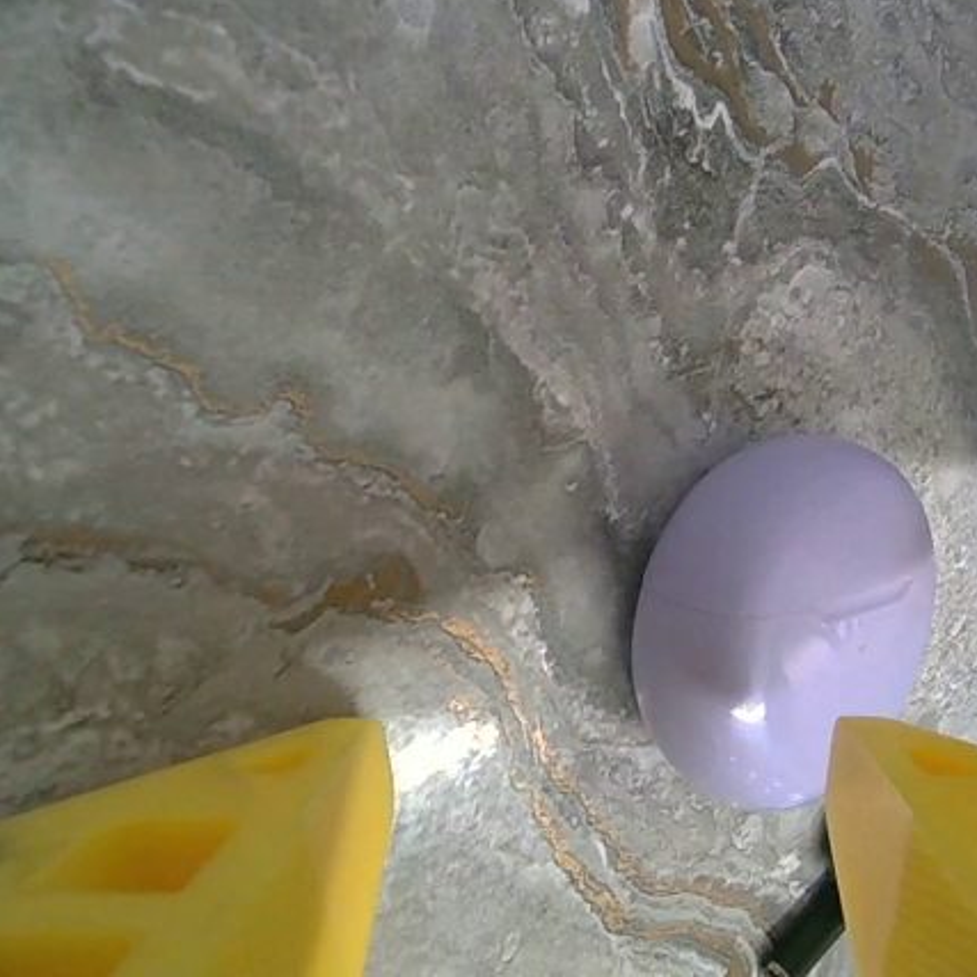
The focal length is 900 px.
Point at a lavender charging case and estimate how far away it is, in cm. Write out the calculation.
Position in the image: (783, 616)
Edges: (746, 805), (820, 438)
Apparent span = sqrt((820 - 746)^2 + (805 - 438)^2) = 374 px
Real span: about 4.8 cm
Depth = focal length * real span / apparent span = 900 * 4.8 / 374 = 11.6 cm
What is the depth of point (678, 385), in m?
0.115
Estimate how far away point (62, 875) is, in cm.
6.1
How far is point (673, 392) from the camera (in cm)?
11.5
